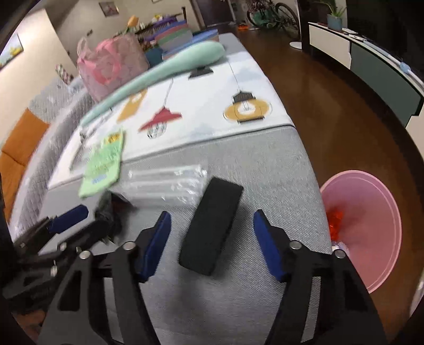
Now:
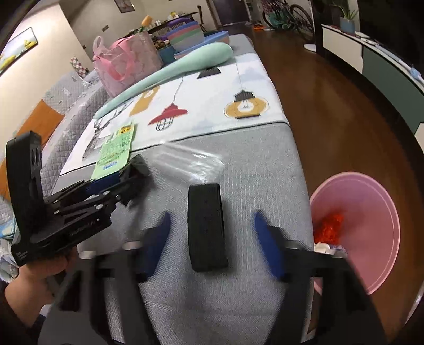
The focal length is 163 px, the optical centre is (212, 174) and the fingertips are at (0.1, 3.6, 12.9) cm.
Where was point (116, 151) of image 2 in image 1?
[105, 163]
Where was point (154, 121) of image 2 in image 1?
[145, 128]
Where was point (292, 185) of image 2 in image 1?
[305, 192]
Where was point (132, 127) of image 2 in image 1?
[121, 135]
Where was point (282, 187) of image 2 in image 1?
[296, 196]
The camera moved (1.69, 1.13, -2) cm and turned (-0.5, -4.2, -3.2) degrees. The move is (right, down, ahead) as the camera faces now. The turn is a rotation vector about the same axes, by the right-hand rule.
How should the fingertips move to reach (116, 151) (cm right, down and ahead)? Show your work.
Same point in image 1: (105, 163)
Lens distortion: too large to triangulate
Estimated depth ≈ 25.4 cm
Right of the camera ≈ -17.0 cm
Down from the camera ≈ -4.1 cm
Offset = (right, down, depth) - fingertips = (-17.0, -4.1, 25.4) - (0.1, 3.6, 12.9) = (-17.1, -7.7, 12.5) cm
Between the fingers? no
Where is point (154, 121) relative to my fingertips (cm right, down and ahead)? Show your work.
Same point in image 1: (145, 128)
Lens distortion: small
Without the rotation = (145, 128) rotated by (0.5, 4.2, 3.2) degrees = (161, 124)
Disparity in x = 161 - 154 = 7 px, too small to triangulate
Estimated depth ≈ 26.8 cm
Right of the camera ≈ -10.2 cm
Down from the camera ≈ -9.4 cm
Offset = (right, down, depth) - fingertips = (-10.2, -9.4, 26.8) - (0.1, 3.6, 12.9) = (-10.3, -13.0, 13.9) cm
Between the fingers? no
